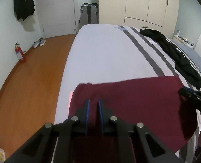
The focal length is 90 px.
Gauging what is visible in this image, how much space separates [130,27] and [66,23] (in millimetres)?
1454

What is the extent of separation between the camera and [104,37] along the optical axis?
0.413 m

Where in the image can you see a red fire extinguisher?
(19, 54)

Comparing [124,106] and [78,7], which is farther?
[78,7]

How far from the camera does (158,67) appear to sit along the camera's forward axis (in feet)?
0.920

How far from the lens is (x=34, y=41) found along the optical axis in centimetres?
128.1

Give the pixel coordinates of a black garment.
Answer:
(178,54)

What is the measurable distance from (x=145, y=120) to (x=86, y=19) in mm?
1439

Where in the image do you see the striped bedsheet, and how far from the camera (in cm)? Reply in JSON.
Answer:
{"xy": [103, 54], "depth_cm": 30.5}

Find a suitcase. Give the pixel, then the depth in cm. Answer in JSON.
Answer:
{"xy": [88, 15], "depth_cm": 103.0}

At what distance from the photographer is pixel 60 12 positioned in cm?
118.4

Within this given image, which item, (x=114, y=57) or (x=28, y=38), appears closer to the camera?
(x=114, y=57)

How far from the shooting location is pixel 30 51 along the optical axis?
1.215 meters

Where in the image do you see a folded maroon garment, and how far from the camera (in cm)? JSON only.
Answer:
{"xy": [131, 99], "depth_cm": 13.5}

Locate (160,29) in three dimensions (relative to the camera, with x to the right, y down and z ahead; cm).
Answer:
(111.4, -92.8, 108.1)

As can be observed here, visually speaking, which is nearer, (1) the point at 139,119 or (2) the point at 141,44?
(1) the point at 139,119

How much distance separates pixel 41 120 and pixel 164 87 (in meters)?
0.812

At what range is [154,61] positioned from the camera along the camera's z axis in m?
0.303

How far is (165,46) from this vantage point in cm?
37.5

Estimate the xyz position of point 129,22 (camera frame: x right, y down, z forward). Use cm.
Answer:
(45.9, -89.4, 105.4)

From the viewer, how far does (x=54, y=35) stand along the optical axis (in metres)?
1.586

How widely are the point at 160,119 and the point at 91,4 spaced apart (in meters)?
1.531
